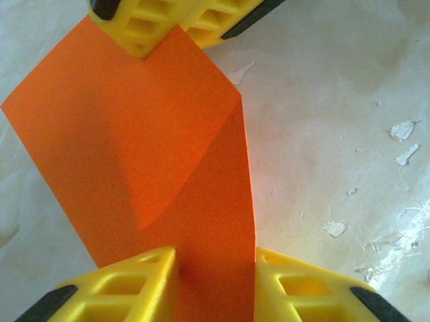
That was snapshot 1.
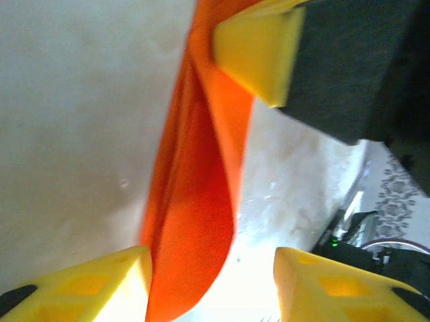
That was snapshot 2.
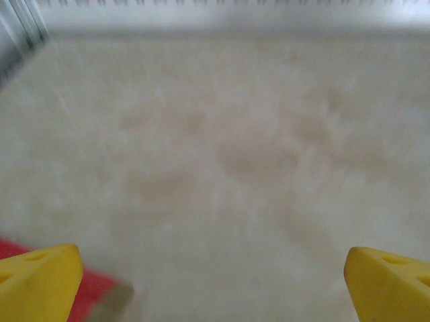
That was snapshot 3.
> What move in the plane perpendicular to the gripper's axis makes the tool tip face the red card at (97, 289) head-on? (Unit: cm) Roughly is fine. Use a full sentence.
The in-plane displacement between the gripper axis and the red card at (97, 289) amounts to 7 centimeters left and 6 centimeters down.
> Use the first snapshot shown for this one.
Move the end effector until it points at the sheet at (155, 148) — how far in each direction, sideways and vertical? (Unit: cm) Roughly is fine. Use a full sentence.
For a straight-on approach to the sheet at (155, 148), shift the end effector 2 centimeters left and 3 centimeters up.
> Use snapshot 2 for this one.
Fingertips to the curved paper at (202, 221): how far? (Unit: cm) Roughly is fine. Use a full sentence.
The gap from the gripper tips to the curved paper at (202, 221) is around 3 centimeters.
